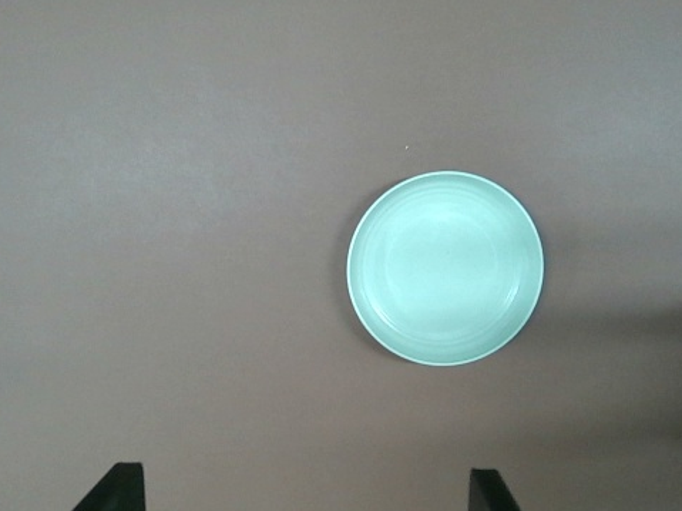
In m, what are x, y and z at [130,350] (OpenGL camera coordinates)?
(-0.216, -0.098, -0.559)

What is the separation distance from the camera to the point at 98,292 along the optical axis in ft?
1.82

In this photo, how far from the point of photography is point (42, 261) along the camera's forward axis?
556 mm

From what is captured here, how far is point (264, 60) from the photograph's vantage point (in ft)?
1.75

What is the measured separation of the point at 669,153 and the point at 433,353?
0.29 metres

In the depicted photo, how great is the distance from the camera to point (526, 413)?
0.55m

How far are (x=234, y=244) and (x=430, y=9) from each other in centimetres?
28.8

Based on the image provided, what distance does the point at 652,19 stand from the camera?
0.52 meters

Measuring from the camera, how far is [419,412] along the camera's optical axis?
55.1 centimetres

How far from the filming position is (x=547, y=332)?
0.54 meters

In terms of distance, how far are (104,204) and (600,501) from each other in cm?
58.4

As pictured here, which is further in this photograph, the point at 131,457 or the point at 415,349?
the point at 131,457

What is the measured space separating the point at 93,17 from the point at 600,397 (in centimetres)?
61.6

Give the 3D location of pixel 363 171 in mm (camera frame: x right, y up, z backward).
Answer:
(22, 80, -539)

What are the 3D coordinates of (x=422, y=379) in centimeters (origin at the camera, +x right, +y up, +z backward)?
(8.2, -12.5, -54.9)

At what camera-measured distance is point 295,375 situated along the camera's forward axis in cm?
55.5

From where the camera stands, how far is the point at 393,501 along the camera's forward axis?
1.829 ft

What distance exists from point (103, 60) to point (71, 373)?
0.31 meters

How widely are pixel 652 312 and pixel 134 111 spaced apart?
54.0 cm

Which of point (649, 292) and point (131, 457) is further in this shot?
point (131, 457)

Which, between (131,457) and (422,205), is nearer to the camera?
(422,205)
